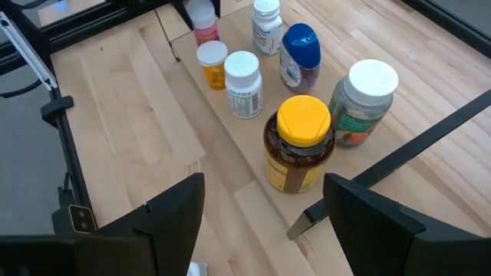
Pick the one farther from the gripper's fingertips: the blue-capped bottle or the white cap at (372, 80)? The blue-capped bottle.
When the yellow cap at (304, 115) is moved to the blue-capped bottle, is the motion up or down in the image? Up.
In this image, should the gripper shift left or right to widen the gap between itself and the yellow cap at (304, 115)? Left.
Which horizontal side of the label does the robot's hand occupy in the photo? Right.
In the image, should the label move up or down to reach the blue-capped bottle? Up.
